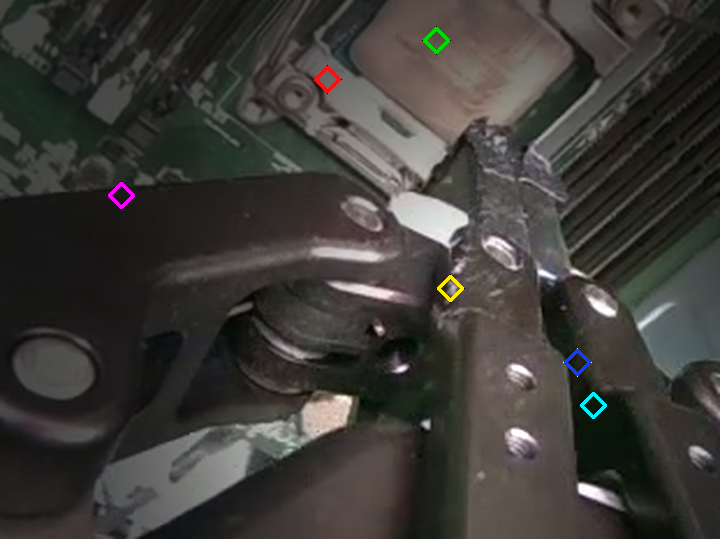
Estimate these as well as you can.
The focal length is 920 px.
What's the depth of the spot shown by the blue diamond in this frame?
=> 108 mm.
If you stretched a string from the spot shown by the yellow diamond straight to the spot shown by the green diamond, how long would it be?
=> 122 mm.
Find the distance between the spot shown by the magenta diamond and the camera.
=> 94 mm.
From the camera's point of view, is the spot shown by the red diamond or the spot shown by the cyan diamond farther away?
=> The spot shown by the red diamond.
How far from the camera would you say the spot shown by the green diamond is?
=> 216 mm.
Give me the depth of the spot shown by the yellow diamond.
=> 109 mm.
